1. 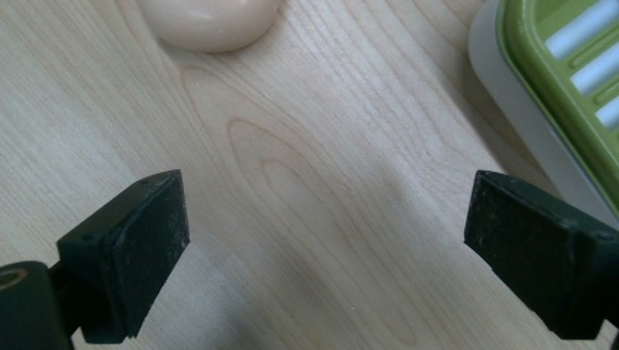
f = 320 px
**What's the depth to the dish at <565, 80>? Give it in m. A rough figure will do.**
0.10 m

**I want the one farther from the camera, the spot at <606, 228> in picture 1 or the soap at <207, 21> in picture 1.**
the soap at <207, 21> in picture 1

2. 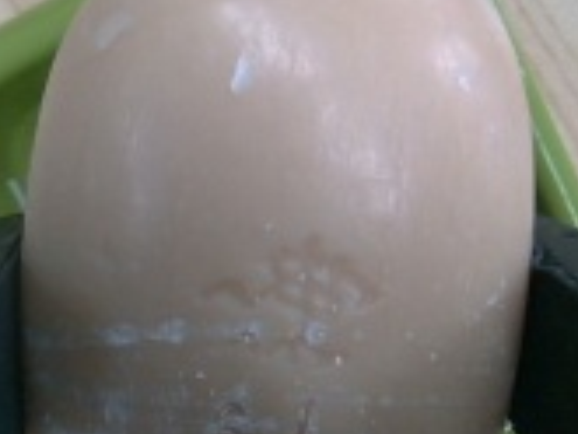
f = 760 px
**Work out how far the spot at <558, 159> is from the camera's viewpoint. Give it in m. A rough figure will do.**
0.13 m

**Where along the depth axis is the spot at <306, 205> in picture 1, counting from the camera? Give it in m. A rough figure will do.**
0.13 m

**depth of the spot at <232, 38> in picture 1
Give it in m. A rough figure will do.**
0.12 m

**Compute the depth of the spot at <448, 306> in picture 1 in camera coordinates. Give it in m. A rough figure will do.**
0.14 m

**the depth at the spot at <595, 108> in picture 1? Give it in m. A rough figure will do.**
0.12 m

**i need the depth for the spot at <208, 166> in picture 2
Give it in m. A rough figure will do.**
0.07 m

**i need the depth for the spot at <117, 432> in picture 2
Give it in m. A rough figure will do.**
0.08 m

